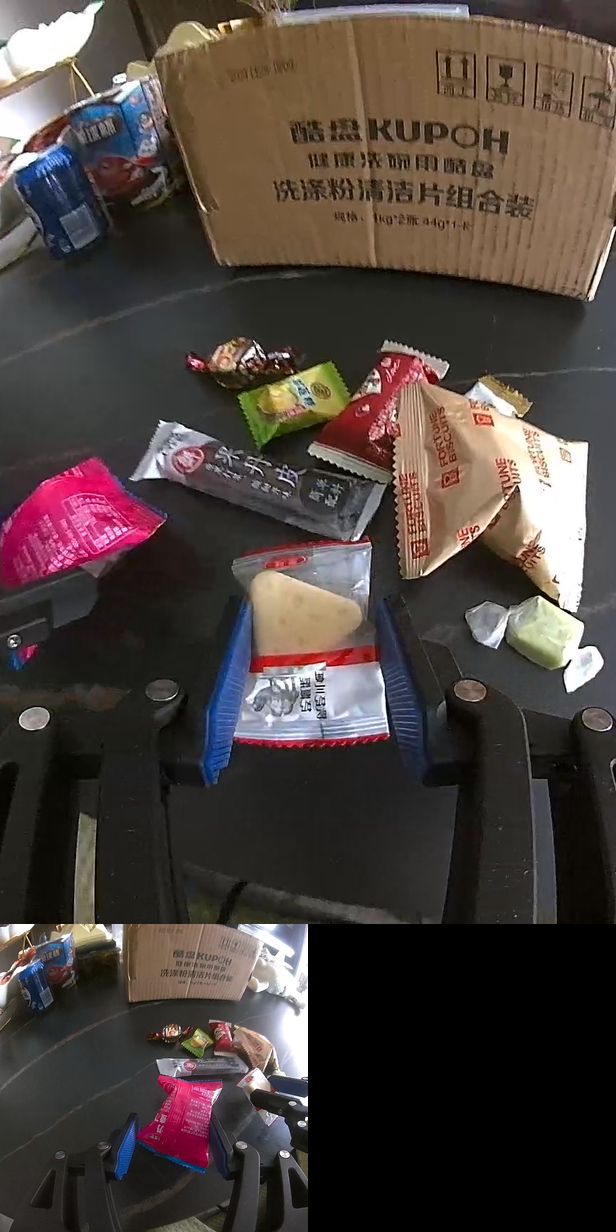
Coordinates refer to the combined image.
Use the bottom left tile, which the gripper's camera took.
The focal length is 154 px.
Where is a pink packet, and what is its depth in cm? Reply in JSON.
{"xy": [183, 1120], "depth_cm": 10.4}
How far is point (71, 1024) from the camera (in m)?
0.202
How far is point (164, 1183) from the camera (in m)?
0.122
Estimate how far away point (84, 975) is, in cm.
26.5
